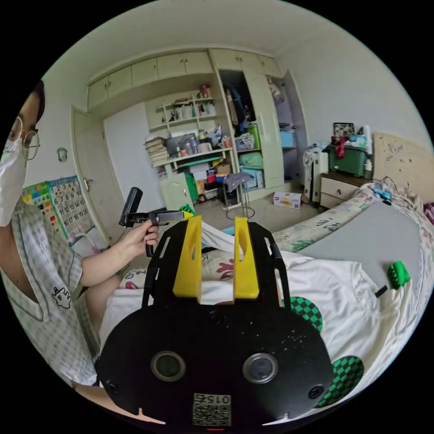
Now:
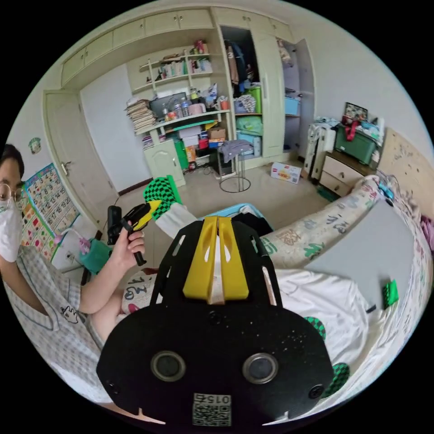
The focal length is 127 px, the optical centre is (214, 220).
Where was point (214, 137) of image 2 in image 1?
[220, 172]
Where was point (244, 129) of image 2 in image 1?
[246, 164]
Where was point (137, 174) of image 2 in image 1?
[152, 203]
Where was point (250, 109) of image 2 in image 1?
[250, 145]
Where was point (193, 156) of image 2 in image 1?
[202, 189]
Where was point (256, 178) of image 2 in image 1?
[261, 209]
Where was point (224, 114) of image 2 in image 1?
[228, 151]
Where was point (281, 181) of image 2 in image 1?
[284, 208]
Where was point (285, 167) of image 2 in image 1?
[285, 194]
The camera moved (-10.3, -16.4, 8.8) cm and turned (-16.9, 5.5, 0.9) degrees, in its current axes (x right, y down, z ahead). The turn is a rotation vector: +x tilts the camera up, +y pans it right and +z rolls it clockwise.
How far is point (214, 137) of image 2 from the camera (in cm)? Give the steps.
Same point in image 1: (220, 172)
Lens distortion: too large to triangulate
Depth by eye ≈ 180.3 cm
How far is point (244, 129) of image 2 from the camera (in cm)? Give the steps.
Same point in image 1: (246, 164)
Lens distortion: too large to triangulate
Depth by eye ≈ 177.3 cm
